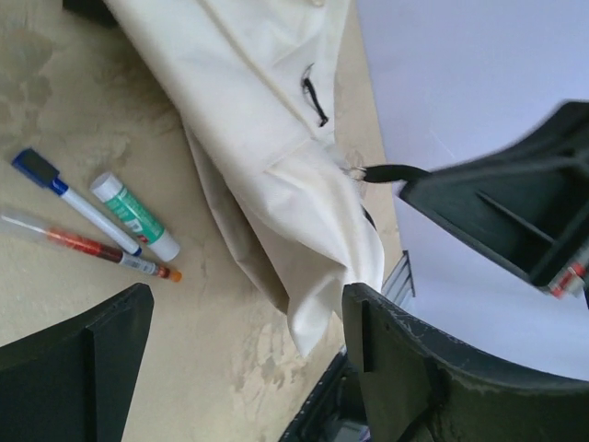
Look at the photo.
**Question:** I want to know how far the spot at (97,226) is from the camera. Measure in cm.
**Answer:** 26.9cm

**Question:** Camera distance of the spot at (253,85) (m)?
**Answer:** 0.196m

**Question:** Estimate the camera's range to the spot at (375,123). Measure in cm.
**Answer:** 65.3cm

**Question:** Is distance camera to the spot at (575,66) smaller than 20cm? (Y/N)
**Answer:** N

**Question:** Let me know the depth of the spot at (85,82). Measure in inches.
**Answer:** 10.5in

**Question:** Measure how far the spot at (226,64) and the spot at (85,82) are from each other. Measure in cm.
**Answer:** 14.0cm

